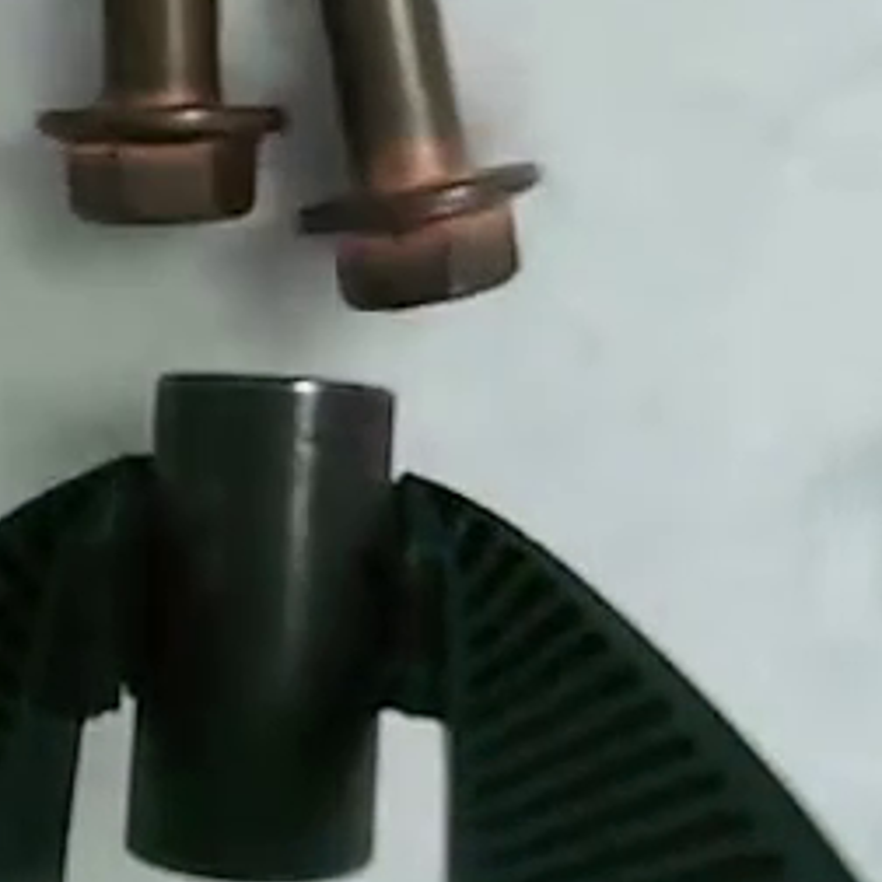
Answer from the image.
What's the actual width across the sleeve near (x=253, y=694)?
Answer:
My estimate is 1.8 centimetres.
Work out how long the sleeve near (x=253, y=694) is.
Answer:
Roughly 3.7 centimetres at its longest.
